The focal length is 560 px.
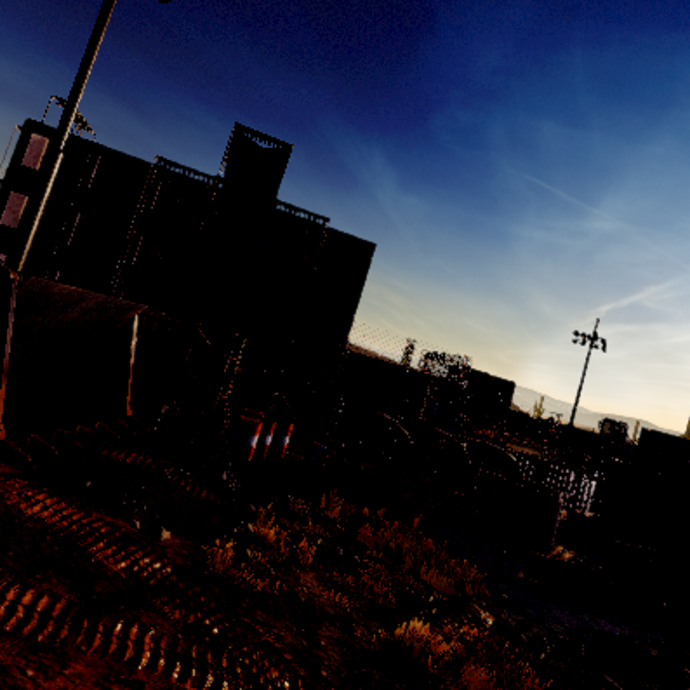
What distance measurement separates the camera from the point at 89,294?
365 inches

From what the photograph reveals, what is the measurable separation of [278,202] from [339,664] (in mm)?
35588

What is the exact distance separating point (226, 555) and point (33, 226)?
10.5 metres

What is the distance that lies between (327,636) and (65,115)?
1325cm

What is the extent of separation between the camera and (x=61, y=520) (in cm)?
706

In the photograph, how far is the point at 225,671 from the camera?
5.22 metres

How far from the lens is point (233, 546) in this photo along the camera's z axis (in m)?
7.49

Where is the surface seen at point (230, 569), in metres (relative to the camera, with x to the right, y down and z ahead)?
(-1.34, 2.72, 7.12)

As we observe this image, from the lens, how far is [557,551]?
12899 mm

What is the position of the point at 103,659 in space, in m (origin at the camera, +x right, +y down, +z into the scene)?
(-1.97, 2.62, 5.03)

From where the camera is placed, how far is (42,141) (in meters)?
40.1

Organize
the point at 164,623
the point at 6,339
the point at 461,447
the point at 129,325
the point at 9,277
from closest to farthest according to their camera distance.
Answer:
the point at 164,623, the point at 6,339, the point at 9,277, the point at 129,325, the point at 461,447

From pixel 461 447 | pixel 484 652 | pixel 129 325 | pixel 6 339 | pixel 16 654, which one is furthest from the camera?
pixel 461 447

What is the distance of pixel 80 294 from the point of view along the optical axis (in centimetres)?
909

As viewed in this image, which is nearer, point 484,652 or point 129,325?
point 484,652

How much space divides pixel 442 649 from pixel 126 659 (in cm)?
341

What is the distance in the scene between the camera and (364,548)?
9.70 meters

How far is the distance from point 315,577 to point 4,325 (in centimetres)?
530

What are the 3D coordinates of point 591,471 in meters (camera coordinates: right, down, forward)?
(18.25, 9.22, 39.52)

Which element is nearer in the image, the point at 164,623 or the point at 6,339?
the point at 164,623

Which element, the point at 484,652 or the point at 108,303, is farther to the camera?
the point at 108,303

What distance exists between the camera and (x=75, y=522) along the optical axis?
7116 millimetres

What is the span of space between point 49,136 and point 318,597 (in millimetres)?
39120
